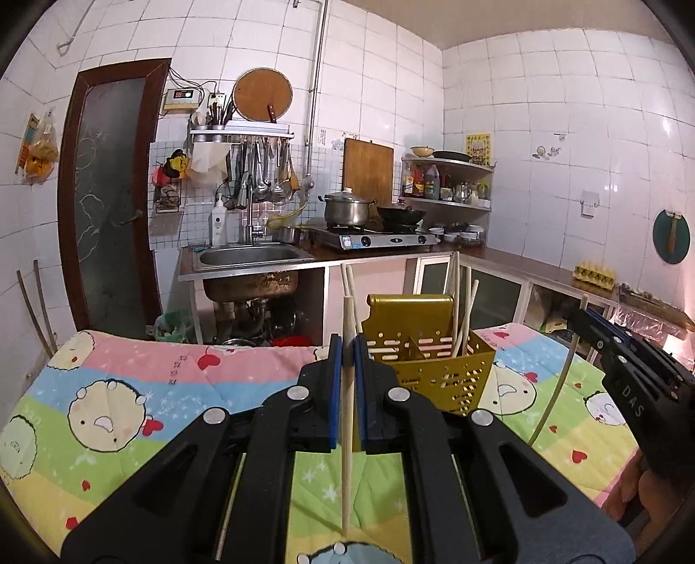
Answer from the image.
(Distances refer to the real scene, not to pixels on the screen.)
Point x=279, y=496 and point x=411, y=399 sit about 4.5 cm from each other.
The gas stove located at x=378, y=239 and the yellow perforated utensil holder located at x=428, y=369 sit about 117.1 cm from each other.
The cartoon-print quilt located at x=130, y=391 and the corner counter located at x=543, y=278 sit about 162.7 cm from each other.
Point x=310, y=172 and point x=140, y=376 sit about 152.0 cm from each other.
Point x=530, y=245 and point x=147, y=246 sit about 250.6 cm from each other.
